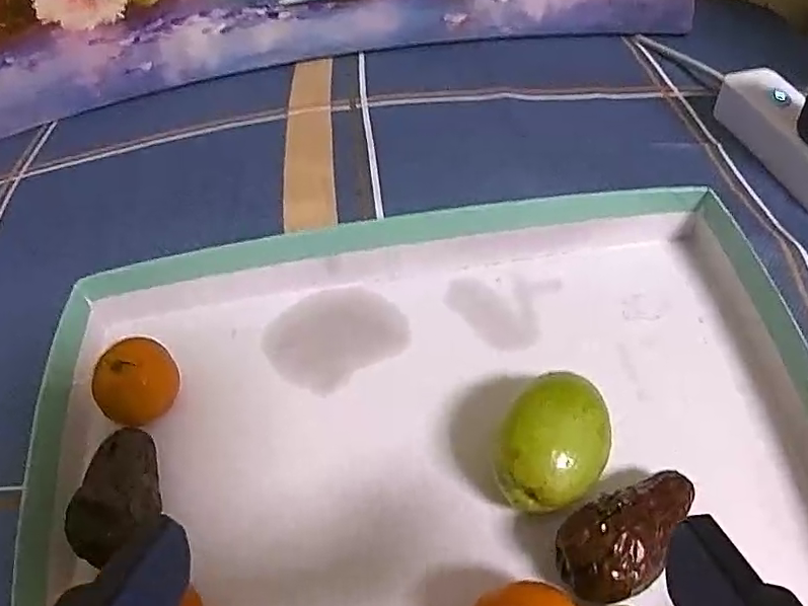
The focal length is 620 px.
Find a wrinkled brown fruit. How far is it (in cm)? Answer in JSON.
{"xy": [622, 548], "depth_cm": 16.7}
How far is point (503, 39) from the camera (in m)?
0.394
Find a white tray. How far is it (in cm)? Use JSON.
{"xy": [384, 235], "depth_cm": 25.4}
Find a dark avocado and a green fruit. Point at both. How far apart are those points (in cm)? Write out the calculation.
Dark avocado: at (113, 494), depth ≈ 18.1 cm
Green fruit: at (552, 441), depth ≈ 18.3 cm
Gap across the image ≈ 14.1 cm
Depth gap = 18.3 − 18.1 = 0.2 cm
Total distance = √(gap across the image² + depth gap²) = √(14.1² + 0.2²) = 14.1 cm
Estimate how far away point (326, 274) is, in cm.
26.2
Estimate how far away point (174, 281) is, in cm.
25.2
